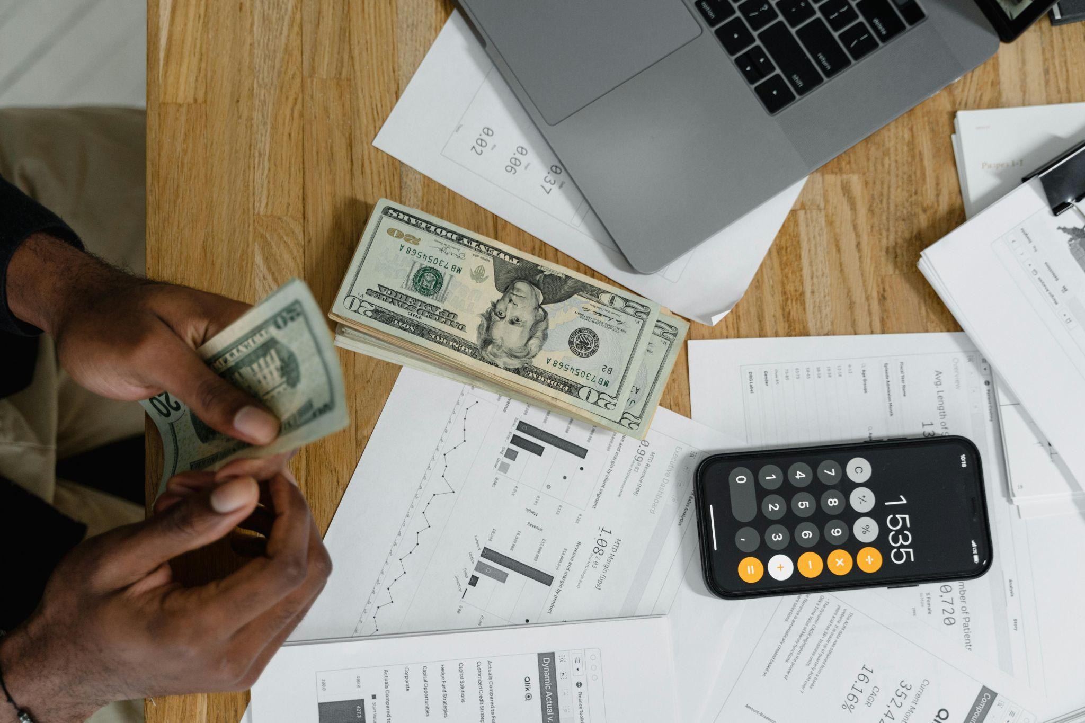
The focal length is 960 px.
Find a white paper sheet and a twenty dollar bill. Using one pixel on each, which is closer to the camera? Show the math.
White paper sheet: at (539, 188), depth ≈ 51.7 cm
Twenty dollar bill: at (268, 374), depth ≈ 39.9 cm
Comparison: 39.9 < 51.7
Answer: twenty dollar bill
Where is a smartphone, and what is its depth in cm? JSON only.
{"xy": [842, 517], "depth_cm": 50.2}
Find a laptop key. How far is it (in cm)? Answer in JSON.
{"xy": [790, 57], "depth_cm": 49.8}
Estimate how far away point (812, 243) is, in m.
0.523
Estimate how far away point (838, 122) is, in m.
0.503
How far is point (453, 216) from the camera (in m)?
0.516
